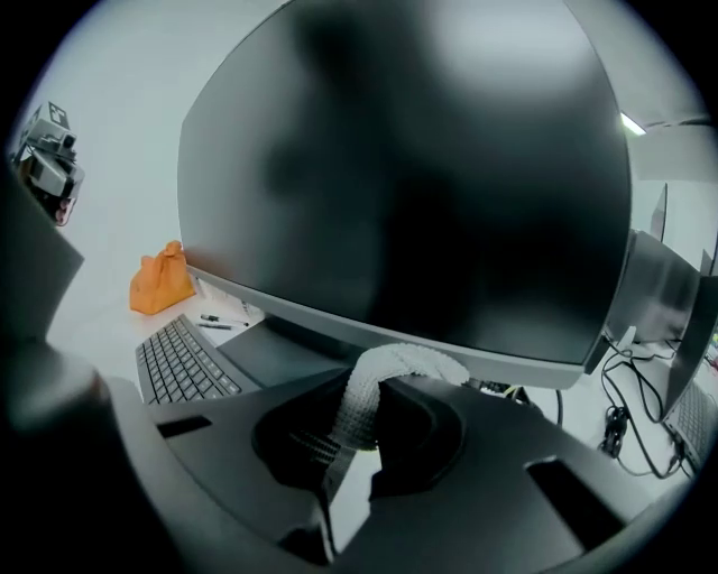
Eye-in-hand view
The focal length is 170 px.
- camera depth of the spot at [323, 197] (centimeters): 8.4
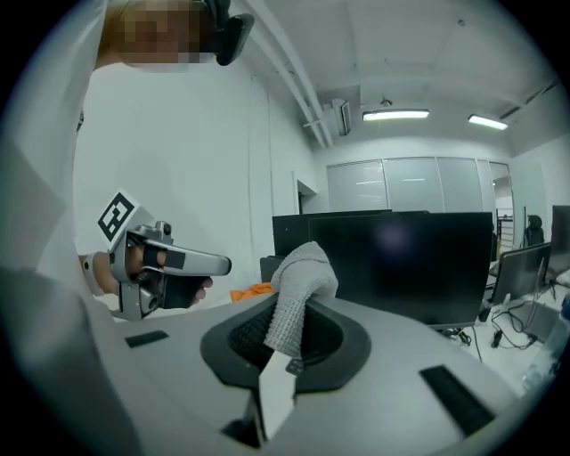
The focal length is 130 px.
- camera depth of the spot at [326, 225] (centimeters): 38.9
